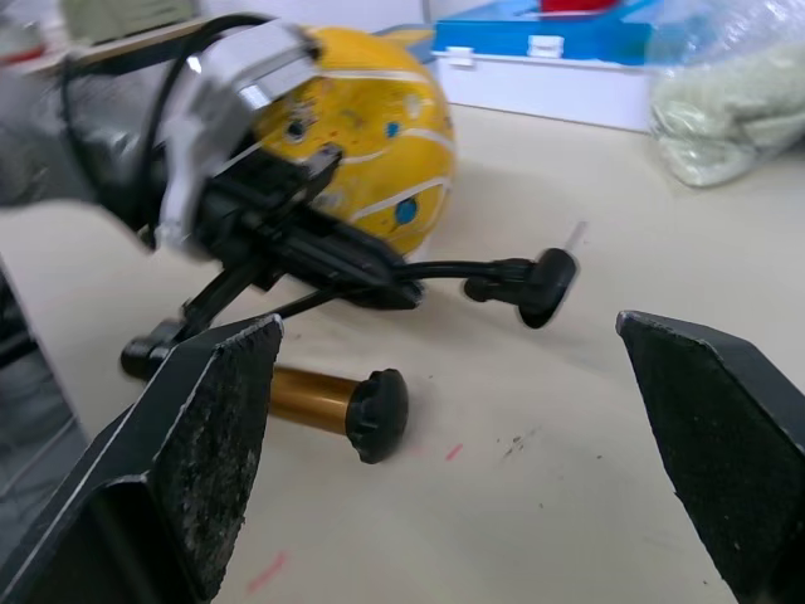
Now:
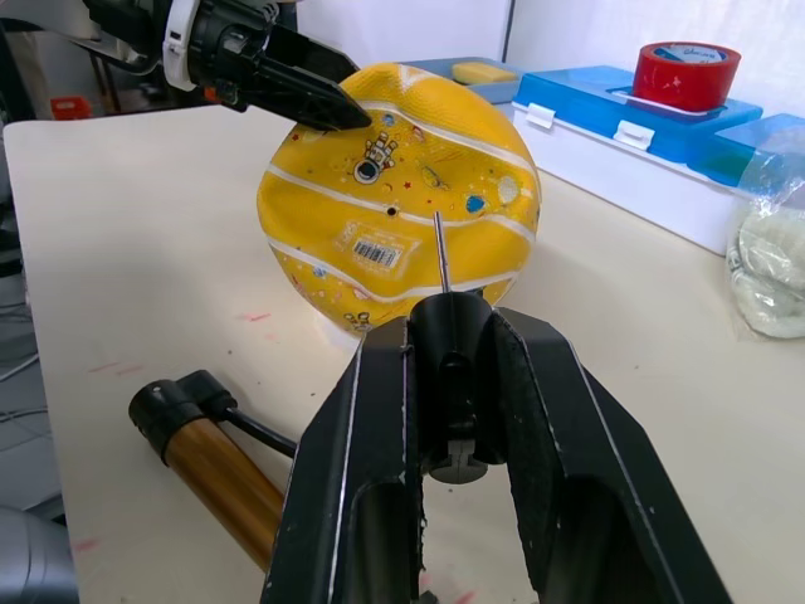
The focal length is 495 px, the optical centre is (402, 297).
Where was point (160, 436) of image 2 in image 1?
hidden
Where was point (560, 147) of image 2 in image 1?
[485, 80]
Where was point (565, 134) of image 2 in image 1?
[486, 65]
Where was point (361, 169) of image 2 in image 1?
[290, 131]
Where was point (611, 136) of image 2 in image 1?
[526, 53]
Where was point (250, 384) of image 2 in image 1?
hidden
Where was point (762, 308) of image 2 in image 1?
[689, 163]
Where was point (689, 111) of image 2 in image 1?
[592, 10]
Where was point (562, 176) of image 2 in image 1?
[495, 106]
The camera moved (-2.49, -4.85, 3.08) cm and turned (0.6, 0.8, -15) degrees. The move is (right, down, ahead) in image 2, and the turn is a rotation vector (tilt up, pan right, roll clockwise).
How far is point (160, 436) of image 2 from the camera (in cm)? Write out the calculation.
In image 1: hidden, so can't triangulate
Depth by eye ≈ 24.0 cm
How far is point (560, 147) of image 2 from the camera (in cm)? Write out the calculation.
In image 1: (485, 80)
Lens distortion: small
With the camera's turn undone = (485, 80) rotated by (-0.6, -0.8, 15) degrees = (530, 114)
Disparity in y = 114 - 147 = -33 px
Pixels from centre = 114 - 297 = -183 px
Depth = (focal length · move down - pixels from centre · move ahead) / disparity = (495 · (-4.85) - (-183) · 3.08) / (-33) = (-2400.75 - (-563.64)) / (-33) = -1837.11 / (-33) = 55.7 cm
